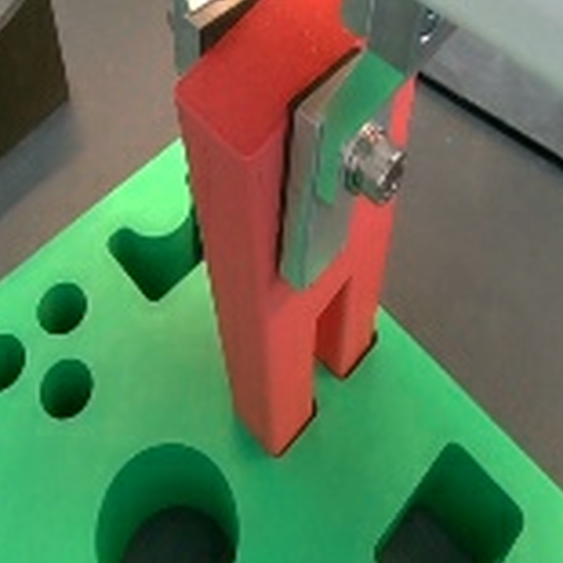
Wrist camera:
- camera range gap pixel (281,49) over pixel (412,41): 28 mm
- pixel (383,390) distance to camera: 238 mm
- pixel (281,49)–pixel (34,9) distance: 279 mm
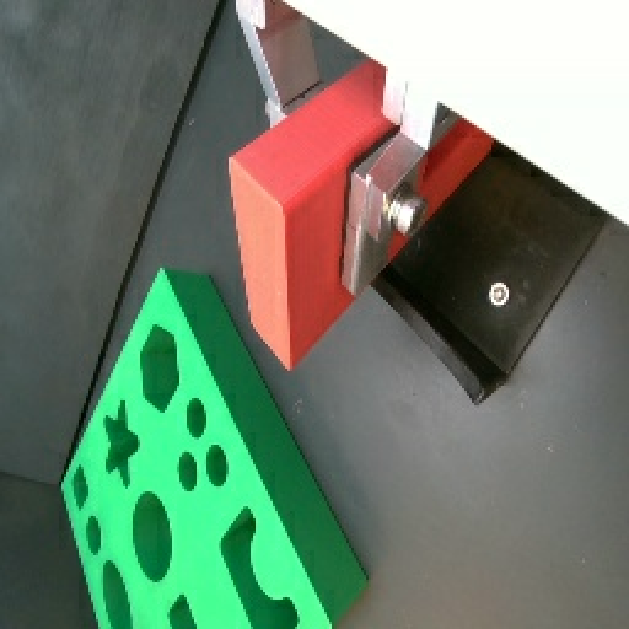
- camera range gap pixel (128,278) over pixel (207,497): 147 mm
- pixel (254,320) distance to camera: 150 mm
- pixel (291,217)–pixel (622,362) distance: 181 mm
